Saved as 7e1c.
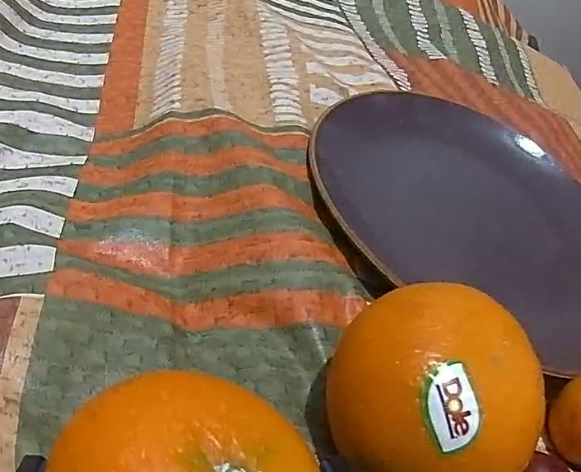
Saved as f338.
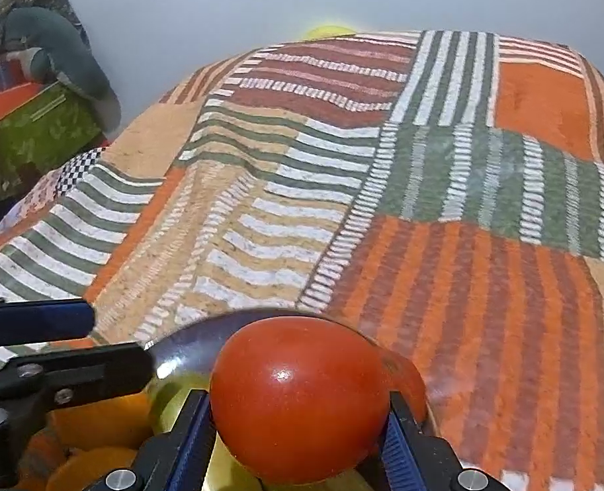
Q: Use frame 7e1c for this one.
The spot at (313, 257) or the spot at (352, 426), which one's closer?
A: the spot at (352, 426)
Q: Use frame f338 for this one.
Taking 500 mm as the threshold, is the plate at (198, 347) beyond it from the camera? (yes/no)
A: no
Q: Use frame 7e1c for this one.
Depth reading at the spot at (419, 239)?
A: 219 mm
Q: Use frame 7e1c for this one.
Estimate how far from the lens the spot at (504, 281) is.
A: 220 mm
